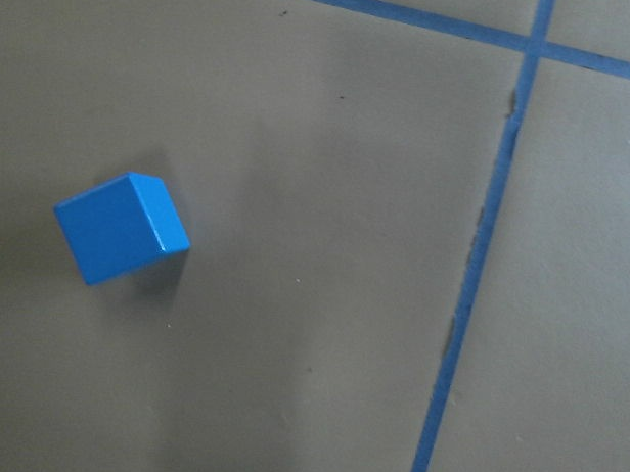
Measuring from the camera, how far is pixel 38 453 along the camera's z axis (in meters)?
0.318

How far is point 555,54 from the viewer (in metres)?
0.296

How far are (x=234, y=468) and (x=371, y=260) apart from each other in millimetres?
165

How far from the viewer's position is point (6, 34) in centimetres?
31.1

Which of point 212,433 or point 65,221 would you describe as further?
point 212,433

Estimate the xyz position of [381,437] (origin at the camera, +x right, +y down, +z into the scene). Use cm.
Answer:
(4.4, 13.2, 30.8)

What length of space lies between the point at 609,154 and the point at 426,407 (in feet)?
0.647

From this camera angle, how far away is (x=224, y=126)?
1.005ft

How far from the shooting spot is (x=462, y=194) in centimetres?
30.1

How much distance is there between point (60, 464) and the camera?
31.8 centimetres

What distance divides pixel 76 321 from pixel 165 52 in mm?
187

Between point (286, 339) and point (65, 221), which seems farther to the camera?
point (286, 339)

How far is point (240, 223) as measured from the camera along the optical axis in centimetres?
30.8

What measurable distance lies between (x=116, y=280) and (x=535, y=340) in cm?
27.5

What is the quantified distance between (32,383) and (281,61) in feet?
0.890

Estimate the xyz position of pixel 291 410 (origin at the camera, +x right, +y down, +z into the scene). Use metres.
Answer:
(-0.015, 0.114, 0.310)

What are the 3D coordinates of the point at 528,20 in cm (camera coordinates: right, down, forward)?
(13.4, -13.5, 29.6)

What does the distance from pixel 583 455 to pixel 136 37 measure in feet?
1.299

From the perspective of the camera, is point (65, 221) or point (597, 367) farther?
point (597, 367)

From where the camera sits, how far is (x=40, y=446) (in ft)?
1.043

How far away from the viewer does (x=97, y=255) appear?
0.262 metres
